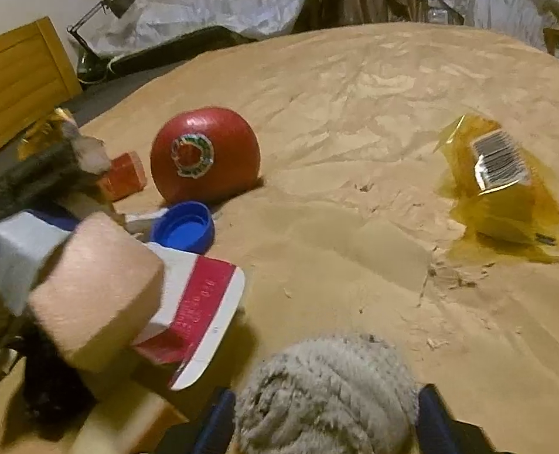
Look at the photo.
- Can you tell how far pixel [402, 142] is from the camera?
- In this image, the depth of pixel [402, 142] is roughly 277 millimetres.
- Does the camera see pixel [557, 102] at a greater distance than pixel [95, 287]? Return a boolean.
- true
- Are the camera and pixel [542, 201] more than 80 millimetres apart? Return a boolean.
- true
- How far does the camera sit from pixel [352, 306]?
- In this image, the depth of pixel [352, 306] is roughly 152 millimetres.
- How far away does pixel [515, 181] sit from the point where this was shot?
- The distance between the lens and pixel [515, 181] is 140 millimetres.
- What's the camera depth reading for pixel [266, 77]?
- The photo places pixel [266, 77] at a depth of 605 millimetres.
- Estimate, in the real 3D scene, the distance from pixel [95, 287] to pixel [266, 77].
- Going straight from pixel [95, 287] to pixel [266, 77] covers 580 millimetres.
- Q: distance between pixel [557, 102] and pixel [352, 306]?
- A straight line from pixel [557, 102] to pixel [352, 306] would be 399 millimetres long.
